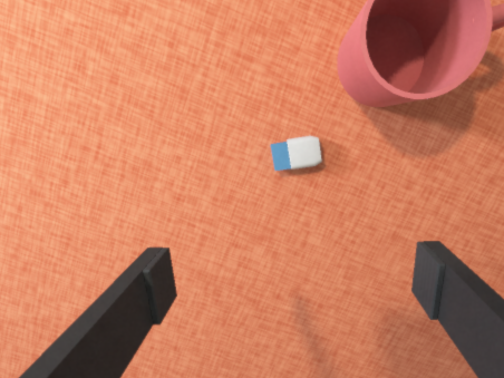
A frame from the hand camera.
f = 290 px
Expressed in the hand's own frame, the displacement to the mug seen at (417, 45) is 10 cm right, 10 cm up and 17 cm forward.
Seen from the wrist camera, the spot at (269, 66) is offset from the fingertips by 2 cm left.
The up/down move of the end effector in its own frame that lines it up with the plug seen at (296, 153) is 2 cm up.
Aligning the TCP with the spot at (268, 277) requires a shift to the left.
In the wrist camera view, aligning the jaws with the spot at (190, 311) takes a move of 10 cm left and 14 cm down.
